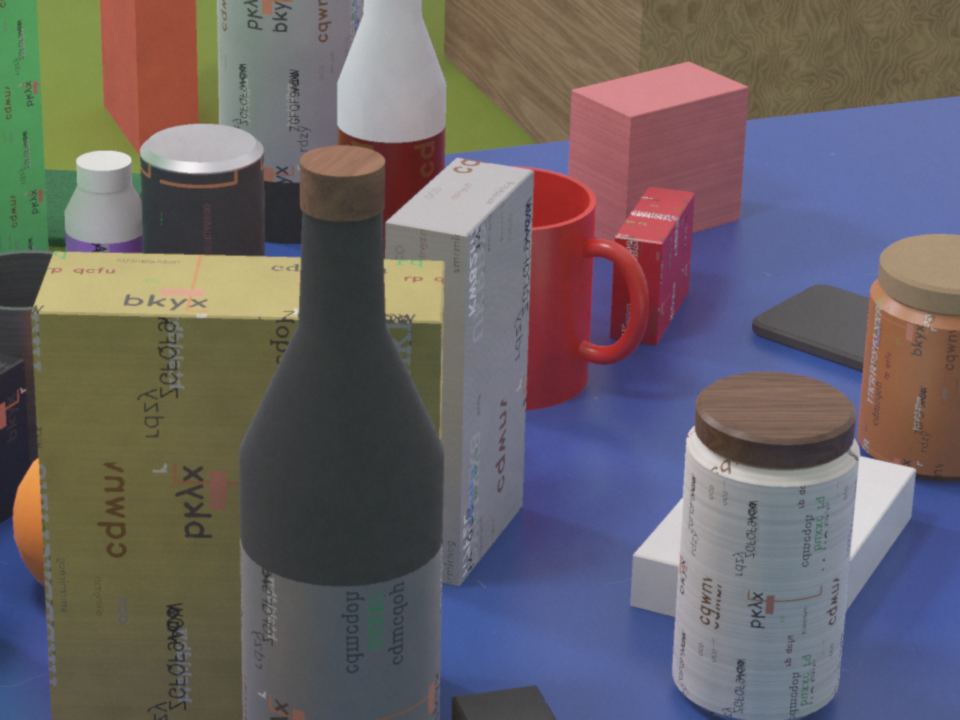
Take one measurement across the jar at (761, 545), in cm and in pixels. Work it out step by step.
Actual span ≈ 7.3 cm
Endpoints: (680, 541), (850, 551)
Span in pixels = √((850 - 680)² + (551 - 541)²) = 170 px
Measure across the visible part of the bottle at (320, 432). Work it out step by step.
Actual span ≈ 7.0 cm
Endpoints: (246, 432), (436, 432)
Span in pixels = 436 - 246 = 190 px
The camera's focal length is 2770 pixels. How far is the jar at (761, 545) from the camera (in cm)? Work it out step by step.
Distance = focal length × actual span / span in pixels = 2770 × 7.3 / 170 = 118.9 cm
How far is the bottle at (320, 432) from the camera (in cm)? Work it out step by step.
Distance = focal length × actual span / span in pixels = 2770 × 7.0 / 190 = 102.1 cm
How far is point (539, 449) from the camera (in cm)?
143.8
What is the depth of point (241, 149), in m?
1.479
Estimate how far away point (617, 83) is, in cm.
168.7
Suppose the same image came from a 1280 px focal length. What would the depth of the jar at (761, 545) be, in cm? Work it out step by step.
Distance = focal length × actual span / span in pixels = 1280 × 7.3 / 170 = 55.0 cm
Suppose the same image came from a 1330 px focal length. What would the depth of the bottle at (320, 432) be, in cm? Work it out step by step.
Distance = focal length × actual span / span in pixels = 1330 × 7.0 / 190 = 49.0 cm
